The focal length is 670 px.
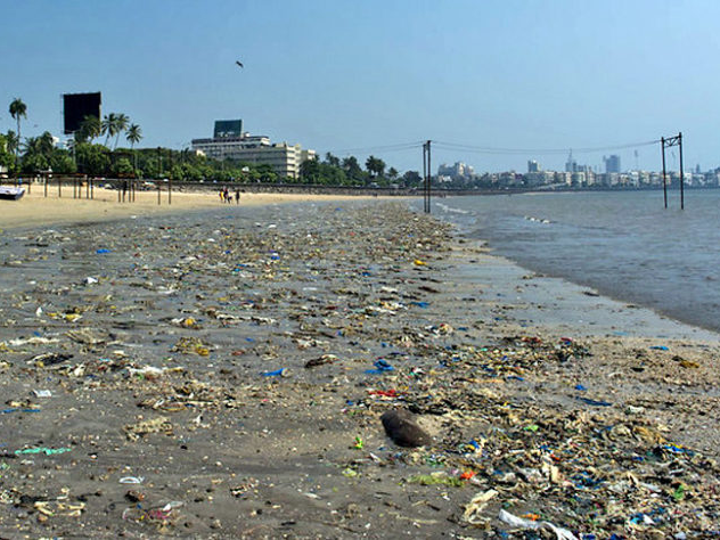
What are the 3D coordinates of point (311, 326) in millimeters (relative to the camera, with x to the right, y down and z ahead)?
(-493, 575, 6809)

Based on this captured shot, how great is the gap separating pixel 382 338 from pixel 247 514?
12.0ft

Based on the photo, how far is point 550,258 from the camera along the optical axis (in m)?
16.4

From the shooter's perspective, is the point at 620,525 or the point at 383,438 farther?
the point at 383,438

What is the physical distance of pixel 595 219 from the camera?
140 feet

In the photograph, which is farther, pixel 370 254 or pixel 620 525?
pixel 370 254

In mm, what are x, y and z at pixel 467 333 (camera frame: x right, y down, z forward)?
(1093, 642, 6783)

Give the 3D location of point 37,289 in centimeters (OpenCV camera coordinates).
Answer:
(-408, 25, 844)

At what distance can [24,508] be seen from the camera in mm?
2723

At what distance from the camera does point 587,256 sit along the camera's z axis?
16.7 m

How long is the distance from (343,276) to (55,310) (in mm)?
4927

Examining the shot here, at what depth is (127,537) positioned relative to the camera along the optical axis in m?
2.56

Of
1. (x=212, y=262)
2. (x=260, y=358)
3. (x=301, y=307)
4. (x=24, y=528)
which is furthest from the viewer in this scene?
(x=212, y=262)

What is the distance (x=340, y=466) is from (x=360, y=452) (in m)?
0.20

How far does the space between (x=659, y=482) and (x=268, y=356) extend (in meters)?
3.20

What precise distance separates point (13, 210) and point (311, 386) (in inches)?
1304

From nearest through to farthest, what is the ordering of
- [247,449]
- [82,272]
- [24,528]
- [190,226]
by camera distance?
1. [24,528]
2. [247,449]
3. [82,272]
4. [190,226]

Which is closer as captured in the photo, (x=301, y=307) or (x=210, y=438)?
(x=210, y=438)

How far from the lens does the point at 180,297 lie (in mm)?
8199

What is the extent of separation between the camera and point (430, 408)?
4.14 m

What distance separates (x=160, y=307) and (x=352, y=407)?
4.03 m

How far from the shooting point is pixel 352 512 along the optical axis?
2820mm

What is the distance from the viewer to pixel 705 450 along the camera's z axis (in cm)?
360
